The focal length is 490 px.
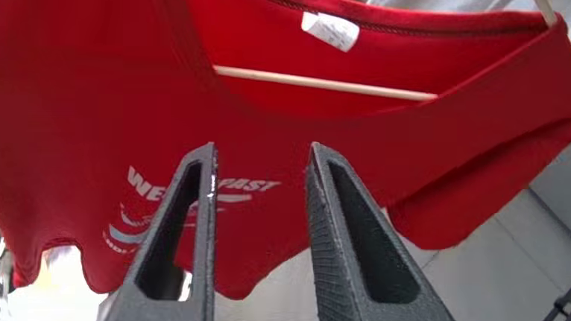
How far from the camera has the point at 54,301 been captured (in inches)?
32.09

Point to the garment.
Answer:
[39,51]

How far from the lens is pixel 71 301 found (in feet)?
2.693

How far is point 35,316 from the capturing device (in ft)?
2.613

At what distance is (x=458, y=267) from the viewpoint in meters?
1.576

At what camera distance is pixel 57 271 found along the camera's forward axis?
0.839 metres
